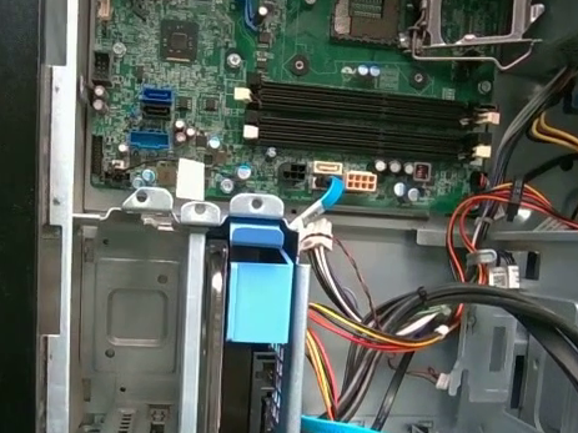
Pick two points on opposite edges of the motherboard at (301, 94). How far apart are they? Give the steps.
Actual span ≈ 24.3 cm
Edges: (89, 88), (489, 101)
Span in pixels = √((489 - 89)² + (101 - 88)²) = 400 px
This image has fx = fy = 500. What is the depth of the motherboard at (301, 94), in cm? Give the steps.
Distance from the camera = focal length × actual span / span in pixels = 500 × 24.3 / 400 = 30.4 cm
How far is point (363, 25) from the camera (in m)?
0.293
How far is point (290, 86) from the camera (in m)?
0.288
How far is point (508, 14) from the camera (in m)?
0.285
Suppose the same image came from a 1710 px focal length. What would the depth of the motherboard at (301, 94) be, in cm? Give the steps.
Distance from the camera = focal length × actual span / span in pixels = 1710 × 24.3 / 400 = 103.9 cm
